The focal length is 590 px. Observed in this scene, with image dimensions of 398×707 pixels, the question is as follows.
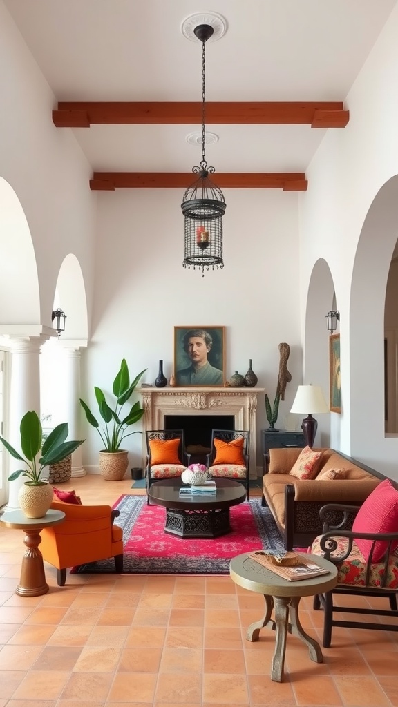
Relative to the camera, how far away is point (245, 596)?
456cm

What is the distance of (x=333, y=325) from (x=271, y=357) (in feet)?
6.09

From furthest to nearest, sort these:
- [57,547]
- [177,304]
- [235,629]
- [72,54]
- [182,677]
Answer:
[177,304] > [72,54] > [57,547] > [235,629] > [182,677]

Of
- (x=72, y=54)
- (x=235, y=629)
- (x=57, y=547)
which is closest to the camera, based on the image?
(x=235, y=629)

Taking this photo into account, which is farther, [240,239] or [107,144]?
[240,239]

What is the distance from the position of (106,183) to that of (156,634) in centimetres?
687

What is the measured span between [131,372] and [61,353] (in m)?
1.15

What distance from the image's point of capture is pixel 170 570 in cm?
509

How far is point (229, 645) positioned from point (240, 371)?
6.04 metres

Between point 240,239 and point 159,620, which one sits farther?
point 240,239

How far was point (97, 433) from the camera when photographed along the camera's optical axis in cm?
958

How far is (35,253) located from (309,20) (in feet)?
10.9

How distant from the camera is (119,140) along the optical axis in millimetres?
7742

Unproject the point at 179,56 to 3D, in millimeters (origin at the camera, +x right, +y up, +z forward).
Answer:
(-187, 2823, 5605)

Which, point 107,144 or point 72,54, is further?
point 107,144

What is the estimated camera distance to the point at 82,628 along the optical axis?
3.95 m

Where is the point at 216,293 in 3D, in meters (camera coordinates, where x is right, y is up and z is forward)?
(0.29, 0.97, 9.58)

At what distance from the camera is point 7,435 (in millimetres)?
7512

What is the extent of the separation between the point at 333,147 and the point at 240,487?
4169 millimetres

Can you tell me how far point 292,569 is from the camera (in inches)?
136

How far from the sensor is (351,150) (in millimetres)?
6219

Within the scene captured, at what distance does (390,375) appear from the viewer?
10484mm

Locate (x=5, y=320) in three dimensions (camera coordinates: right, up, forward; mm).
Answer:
(-2093, 354, 6363)
